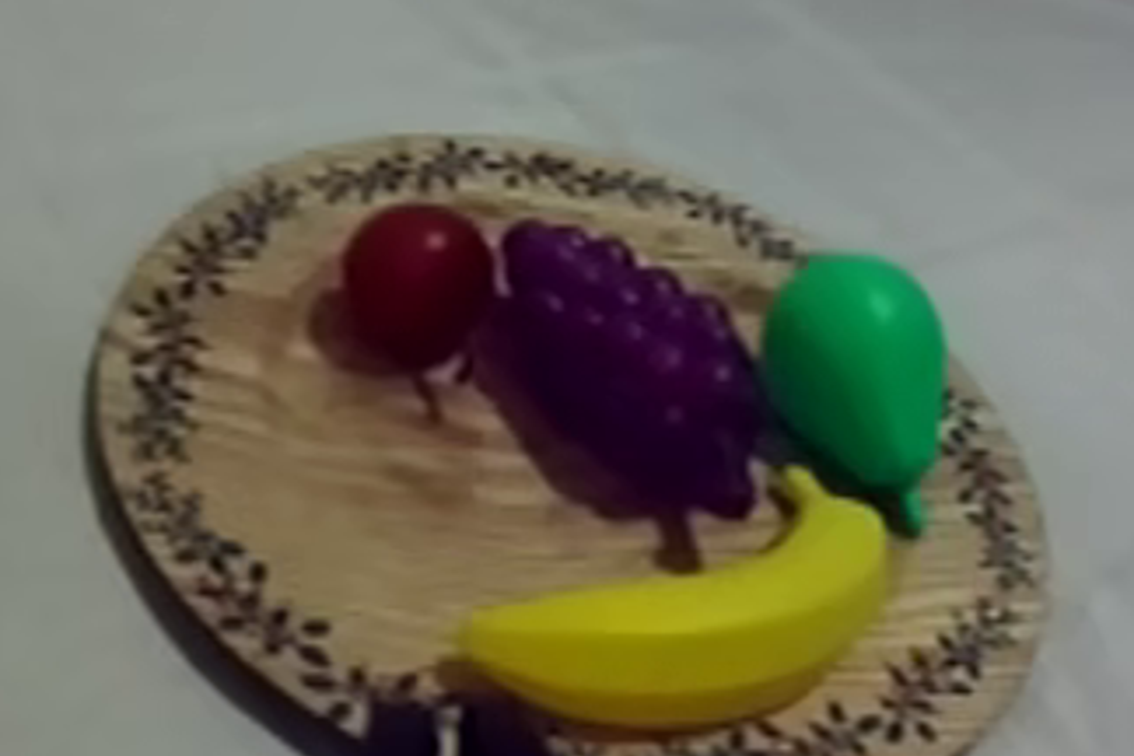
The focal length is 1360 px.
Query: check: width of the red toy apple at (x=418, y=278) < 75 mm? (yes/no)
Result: yes
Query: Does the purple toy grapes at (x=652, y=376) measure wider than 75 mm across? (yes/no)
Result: no
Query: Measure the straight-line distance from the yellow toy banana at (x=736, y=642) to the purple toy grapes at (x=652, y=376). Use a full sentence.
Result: The direct distance between the yellow toy banana at (x=736, y=642) and the purple toy grapes at (x=652, y=376) works out to 94 mm.
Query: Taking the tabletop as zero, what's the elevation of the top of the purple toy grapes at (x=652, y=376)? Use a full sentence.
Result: Measured up from the tabletop, the highest point of the purple toy grapes at (x=652, y=376) is at 56 mm.
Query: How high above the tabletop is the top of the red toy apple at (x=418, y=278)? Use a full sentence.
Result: The top of the red toy apple at (x=418, y=278) is 48 mm above the tabletop.
